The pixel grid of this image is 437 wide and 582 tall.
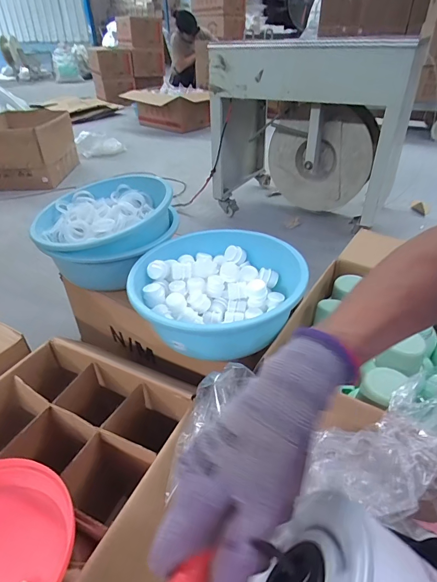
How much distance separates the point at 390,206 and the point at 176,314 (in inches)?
62.99

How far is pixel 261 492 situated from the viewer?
18.5 centimetres

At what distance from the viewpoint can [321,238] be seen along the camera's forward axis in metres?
1.560

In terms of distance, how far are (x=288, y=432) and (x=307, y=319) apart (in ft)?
2.185

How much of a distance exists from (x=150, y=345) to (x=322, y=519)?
648 millimetres

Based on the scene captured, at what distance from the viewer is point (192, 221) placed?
182.4 cm

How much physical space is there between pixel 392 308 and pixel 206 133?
8.728 ft

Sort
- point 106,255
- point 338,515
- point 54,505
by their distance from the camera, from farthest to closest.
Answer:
point 106,255 → point 54,505 → point 338,515

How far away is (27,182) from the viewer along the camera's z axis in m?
2.101

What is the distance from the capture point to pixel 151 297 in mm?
744

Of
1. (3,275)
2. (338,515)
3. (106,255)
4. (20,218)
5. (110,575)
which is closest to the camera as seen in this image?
(338,515)

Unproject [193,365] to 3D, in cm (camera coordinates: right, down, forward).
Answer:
(-5.6, 16.7, 80.0)

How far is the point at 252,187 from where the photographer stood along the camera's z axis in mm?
2070

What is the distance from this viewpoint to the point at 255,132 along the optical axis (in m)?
1.718

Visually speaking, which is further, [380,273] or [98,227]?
[98,227]

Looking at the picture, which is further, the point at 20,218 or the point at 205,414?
the point at 20,218

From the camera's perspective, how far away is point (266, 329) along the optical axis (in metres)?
0.655

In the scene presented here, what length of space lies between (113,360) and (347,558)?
598mm

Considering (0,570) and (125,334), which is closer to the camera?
(0,570)

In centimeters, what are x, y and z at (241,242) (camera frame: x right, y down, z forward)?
(5.6, -11.8, 86.5)

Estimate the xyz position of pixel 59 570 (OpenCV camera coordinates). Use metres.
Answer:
(-0.196, 0.345, 0.444)

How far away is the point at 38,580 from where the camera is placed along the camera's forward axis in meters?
0.437

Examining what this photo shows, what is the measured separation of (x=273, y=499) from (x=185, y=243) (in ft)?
2.408
